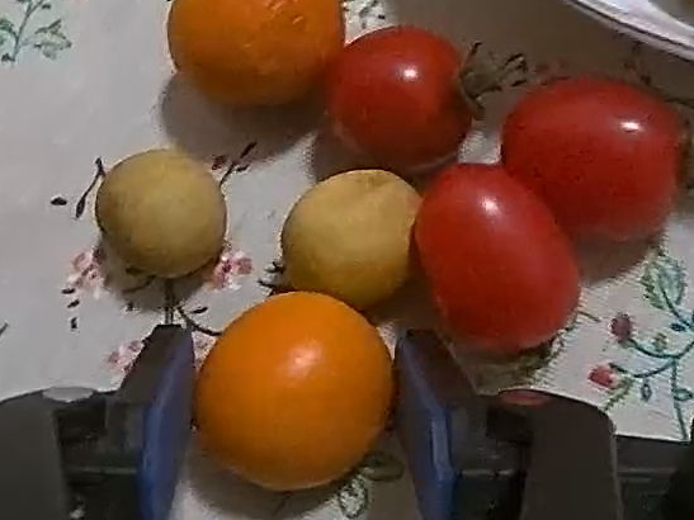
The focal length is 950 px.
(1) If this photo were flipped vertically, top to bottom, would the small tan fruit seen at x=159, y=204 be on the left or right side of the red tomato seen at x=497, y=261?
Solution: Left.
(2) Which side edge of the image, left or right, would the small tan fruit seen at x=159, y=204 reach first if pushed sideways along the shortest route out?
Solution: Left.
